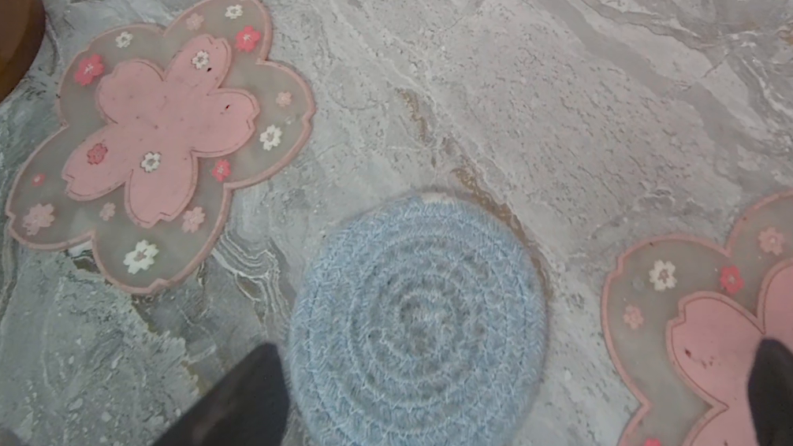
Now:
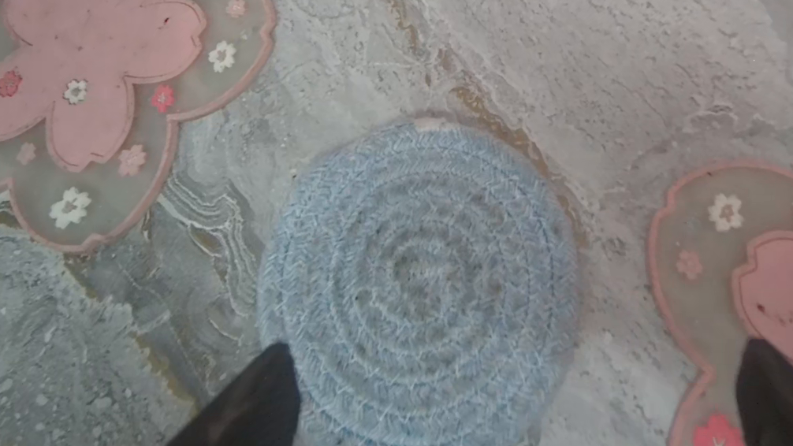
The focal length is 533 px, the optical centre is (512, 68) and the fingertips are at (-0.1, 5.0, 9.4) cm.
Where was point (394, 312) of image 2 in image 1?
[399, 348]
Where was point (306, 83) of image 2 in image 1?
[336, 161]
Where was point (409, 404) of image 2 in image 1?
[407, 424]
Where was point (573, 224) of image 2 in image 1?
[543, 282]
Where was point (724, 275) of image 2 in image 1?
[660, 326]
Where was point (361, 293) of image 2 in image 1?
[373, 332]
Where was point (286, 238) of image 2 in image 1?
[315, 286]
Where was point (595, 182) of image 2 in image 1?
[562, 248]
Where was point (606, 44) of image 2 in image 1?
[575, 138]
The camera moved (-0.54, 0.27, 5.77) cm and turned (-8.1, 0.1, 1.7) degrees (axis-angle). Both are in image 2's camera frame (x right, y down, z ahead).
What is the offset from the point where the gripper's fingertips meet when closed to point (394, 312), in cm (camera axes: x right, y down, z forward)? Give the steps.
Match in image 1: (399, 348)
Lens distortion: small, but non-square pixels can throw off triangulation
Depth by eye ≈ 17.9 cm
Right of the camera ≈ -4.0 cm
Down from the camera ≈ 7.7 cm
Offset = (right, down, depth) - fingertips = (-4.0, 7.7, 17.9) - (-0.1, 5.0, 9.4) = (-3.9, 2.7, 8.5) cm
Would the fingertips close on that exact spot? no
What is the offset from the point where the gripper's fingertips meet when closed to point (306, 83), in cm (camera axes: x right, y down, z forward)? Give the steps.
Match in image 1: (336, 161)
Lens distortion: small
Corrected for the turn = (336, 161) rotated by (8.1, -0.1, -1.7) degrees = (339, 90)
Shift in x = 339 - 306 = 33 px
Pixels from centre = 339 - 512 = -173 px
Depth = (focal length × move right - pixels from centre × move ahead) / shift = (533 × (-0.54) - (-173) × 5.77) / 33 = (-287.82 - (-998.21)) / 33 = 710.39 / 33 = 21.5 cm
Right of the camera = (x - centre x) × depth / focal length = (306 - 512) × 21.5 / 533 = -8.3 cm
Down from the camera = (y - centre y) × depth / focal length = (83 - 68) × 21.5 / 533 = 0.6 cm
Offset = (right, down, depth) - fingertips = (-8.3, 0.6, 21.5) - (-0.1, 5.0, 9.4) = (-8.2, -4.4, 12.1) cm
Would the fingertips close on that exact spot? no
